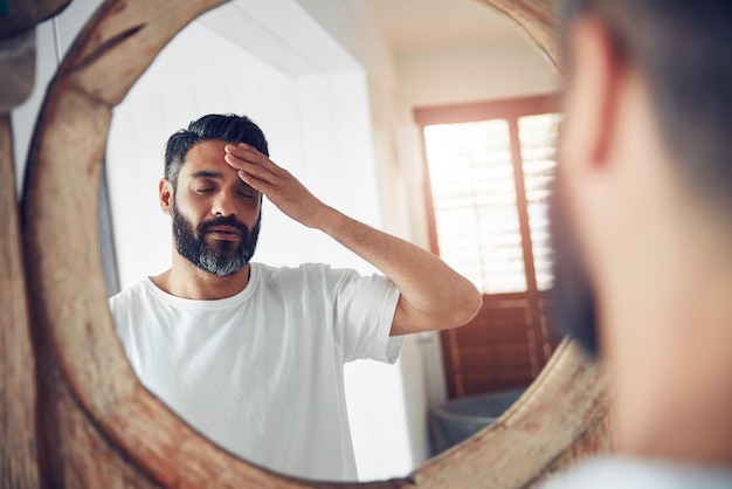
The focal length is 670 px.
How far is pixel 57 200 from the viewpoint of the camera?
547 mm

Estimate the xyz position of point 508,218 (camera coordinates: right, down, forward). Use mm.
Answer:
(115, -21, 536)

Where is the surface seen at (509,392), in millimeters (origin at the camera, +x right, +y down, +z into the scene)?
(117, 121, 543)

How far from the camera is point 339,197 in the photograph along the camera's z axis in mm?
548

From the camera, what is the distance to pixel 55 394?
0.55 metres

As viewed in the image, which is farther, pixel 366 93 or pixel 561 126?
pixel 366 93

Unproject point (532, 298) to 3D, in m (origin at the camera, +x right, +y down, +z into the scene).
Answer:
(0.14, 0.04, 0.54)

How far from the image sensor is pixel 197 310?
555mm

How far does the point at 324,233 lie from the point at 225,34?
19cm

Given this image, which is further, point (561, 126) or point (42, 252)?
point (42, 252)

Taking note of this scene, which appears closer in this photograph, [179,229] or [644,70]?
[644,70]

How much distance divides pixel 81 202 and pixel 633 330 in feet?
1.41

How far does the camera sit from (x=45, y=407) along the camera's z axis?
55 centimetres

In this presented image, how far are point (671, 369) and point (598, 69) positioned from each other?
17cm

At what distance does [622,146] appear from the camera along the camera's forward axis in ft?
1.21

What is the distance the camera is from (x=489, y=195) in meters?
0.55

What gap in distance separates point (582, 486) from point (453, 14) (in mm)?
366

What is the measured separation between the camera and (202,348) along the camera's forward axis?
55 cm

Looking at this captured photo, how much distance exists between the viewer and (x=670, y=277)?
0.38 meters

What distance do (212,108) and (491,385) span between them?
1.07 ft

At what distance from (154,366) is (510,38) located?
15.5 inches
